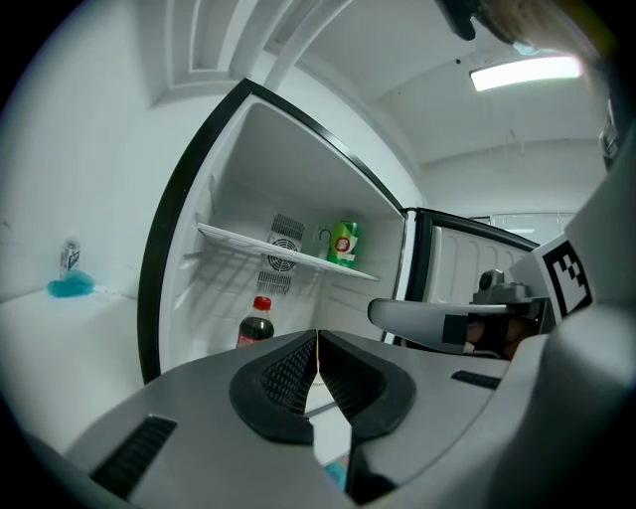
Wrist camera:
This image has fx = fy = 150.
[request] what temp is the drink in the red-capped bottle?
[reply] can't tell from a photo
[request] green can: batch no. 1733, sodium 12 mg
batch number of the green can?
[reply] 1733
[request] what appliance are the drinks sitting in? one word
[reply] fridge
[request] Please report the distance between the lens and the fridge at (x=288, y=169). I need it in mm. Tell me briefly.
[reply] It's about 243 millimeters away.
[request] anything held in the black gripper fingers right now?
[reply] no, nothing visible
